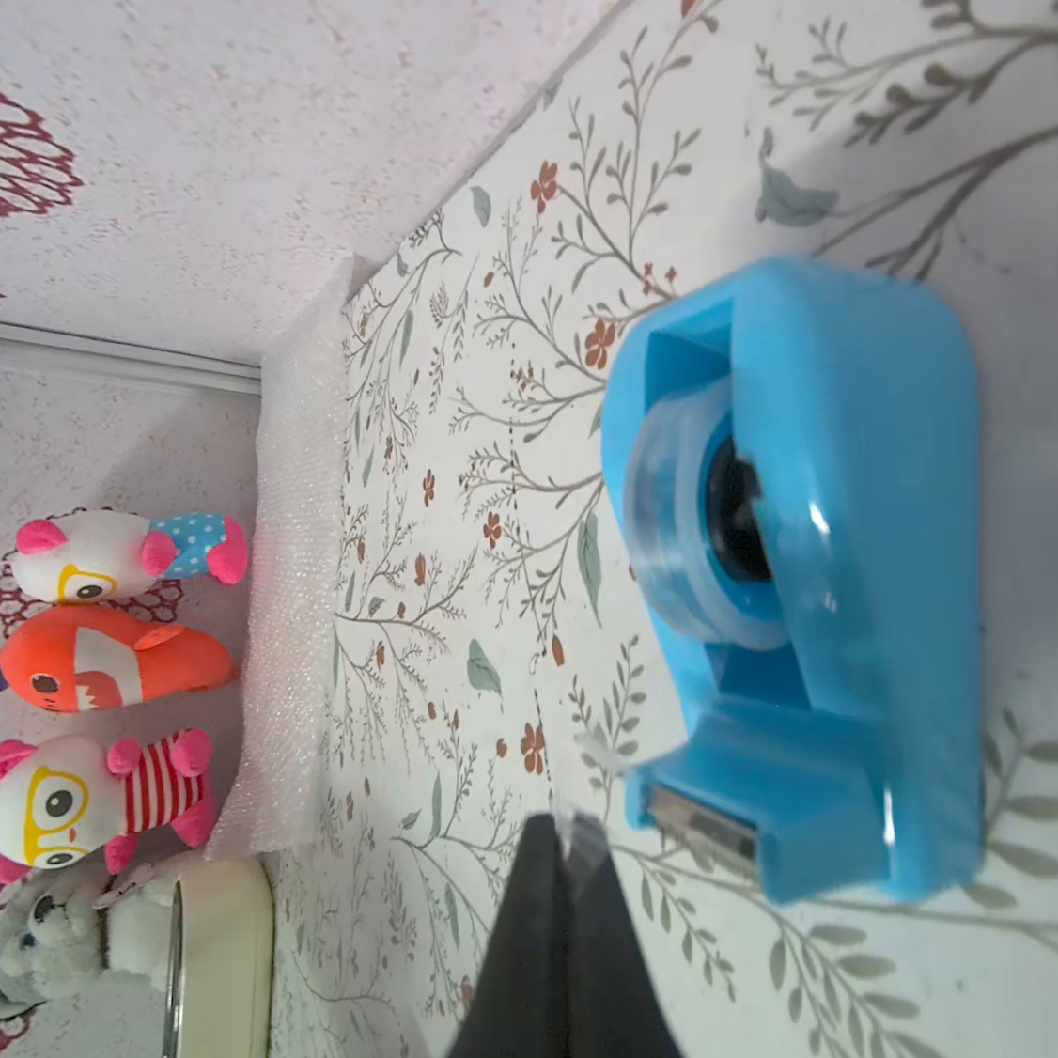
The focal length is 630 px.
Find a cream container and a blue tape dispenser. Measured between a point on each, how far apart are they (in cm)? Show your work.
Cream container: at (225, 959), depth ≈ 53.4 cm
Blue tape dispenser: at (868, 629), depth ≈ 9.3 cm
Gap across the image ≈ 48.1 cm
Depth gap = 53.4 − 9.3 = 44.1 cm
Total distance = √(gap across the image² + depth gap²) = √(48.1² + 44.1²) = 65.3 cm
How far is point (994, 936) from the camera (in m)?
0.103
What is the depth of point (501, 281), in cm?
26.6
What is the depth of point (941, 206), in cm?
11.7
